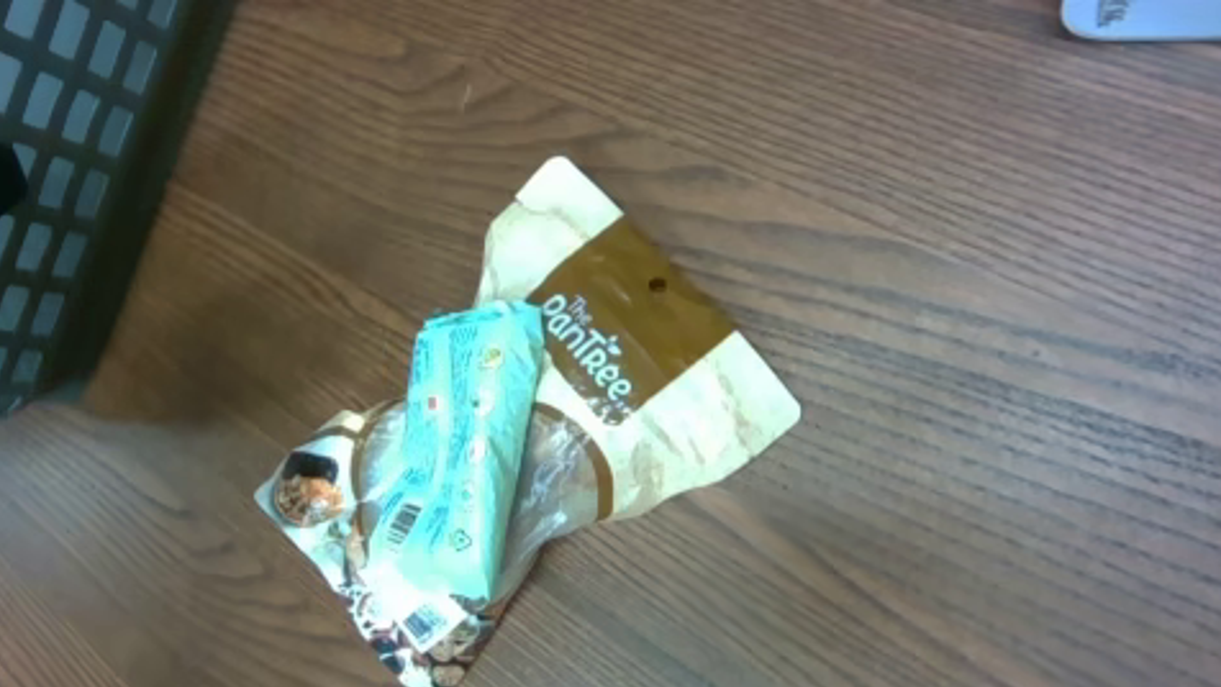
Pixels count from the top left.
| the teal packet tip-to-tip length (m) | 0.12 |
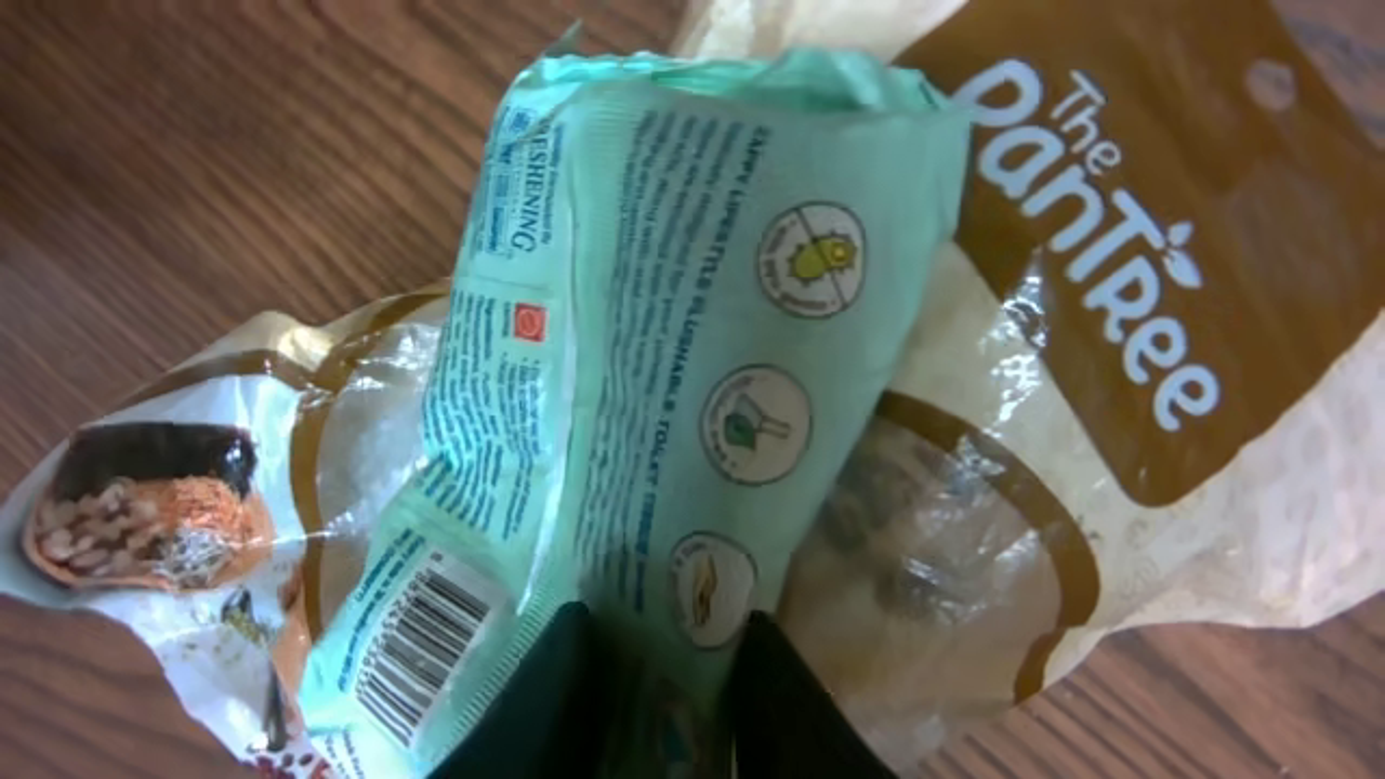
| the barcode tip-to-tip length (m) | 0.03 |
